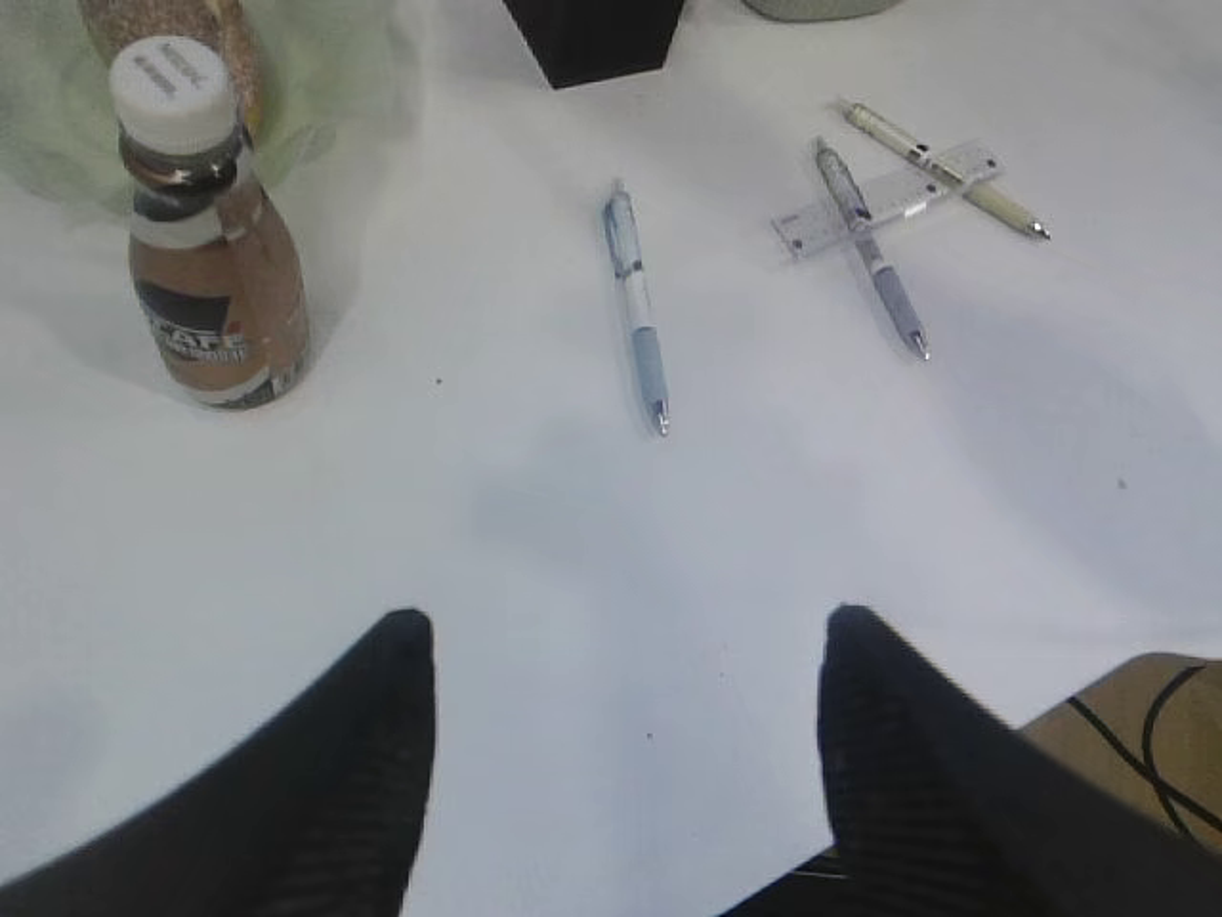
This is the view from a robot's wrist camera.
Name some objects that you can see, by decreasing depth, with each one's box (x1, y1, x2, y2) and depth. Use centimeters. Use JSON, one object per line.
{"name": "pen", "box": [836, 99, 1050, 241], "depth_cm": 55.2}
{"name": "clear plastic ruler", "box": [773, 141, 1002, 258], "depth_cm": 54.2}
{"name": "pen", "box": [815, 138, 930, 361], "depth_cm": 52.7}
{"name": "pen", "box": [603, 181, 670, 436], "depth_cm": 47.4}
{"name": "green plastic bag", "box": [0, 0, 409, 216], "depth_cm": 46.2}
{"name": "brown glass bottle", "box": [113, 38, 309, 409], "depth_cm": 31.5}

